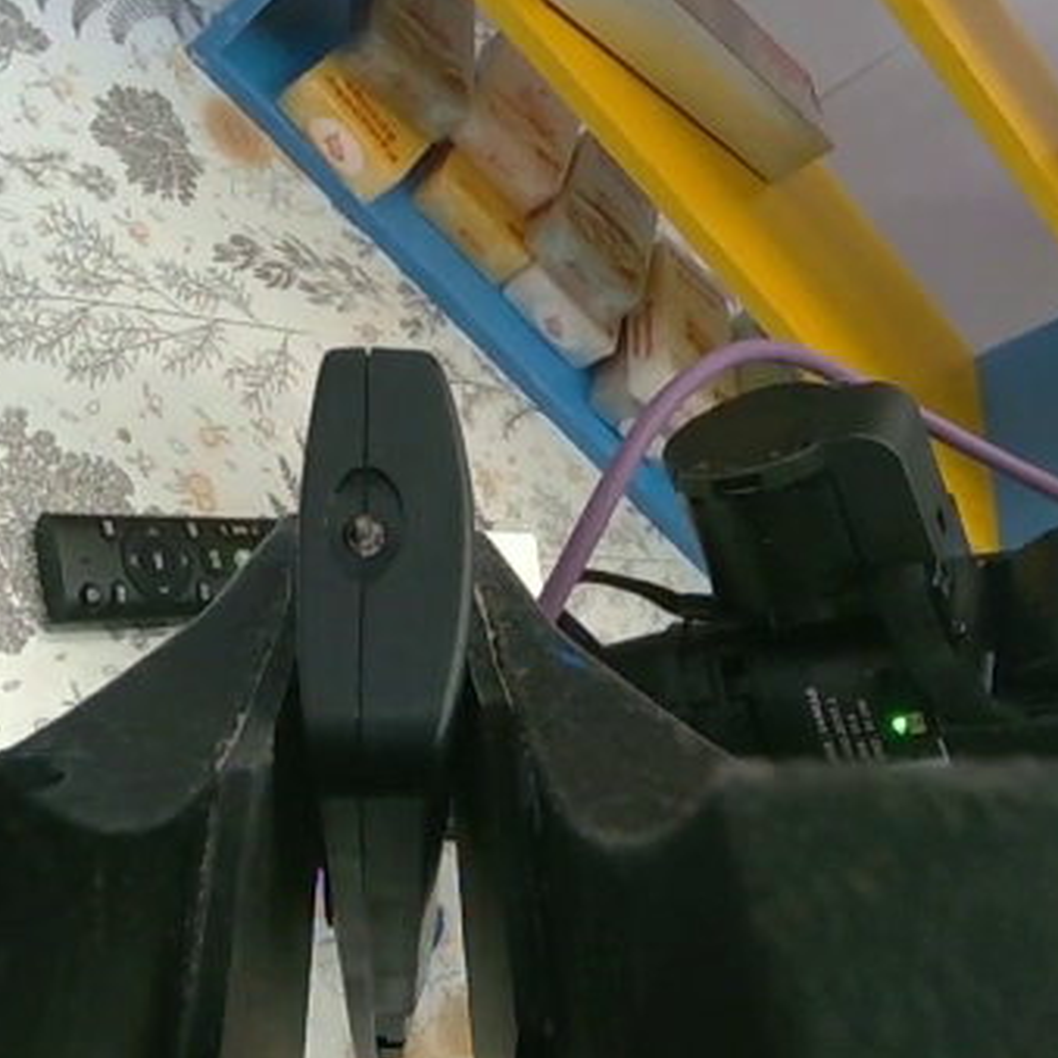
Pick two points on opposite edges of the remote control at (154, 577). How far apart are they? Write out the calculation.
Real size ≈ 3.8 cm
Edge pixels: (154, 516), (154, 622)
Size in pixels = 622 - 516 = 106 px
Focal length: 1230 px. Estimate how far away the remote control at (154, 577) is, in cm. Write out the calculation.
Distance = focal length × real size / size in pixels = 1230 × 3.8 / 106 = 44.1 cm
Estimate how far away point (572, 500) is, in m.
0.667
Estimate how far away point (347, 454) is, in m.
0.095
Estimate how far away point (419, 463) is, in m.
0.095
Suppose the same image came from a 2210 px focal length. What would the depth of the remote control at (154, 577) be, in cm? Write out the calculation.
Distance = focal length × real size / size in pixels = 2210 × 3.8 / 106 = 79.2 cm
